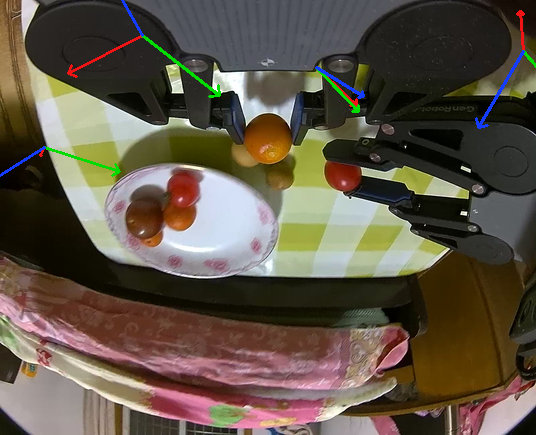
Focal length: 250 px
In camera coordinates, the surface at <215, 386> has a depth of 0.291 metres.
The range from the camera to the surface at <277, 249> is 0.324 metres.
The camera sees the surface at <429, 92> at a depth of 0.058 metres.
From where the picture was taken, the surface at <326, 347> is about 0.324 metres away.
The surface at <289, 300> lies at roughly 0.351 metres from the camera.
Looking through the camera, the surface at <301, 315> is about 0.359 metres away.
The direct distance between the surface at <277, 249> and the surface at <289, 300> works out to 0.092 metres.
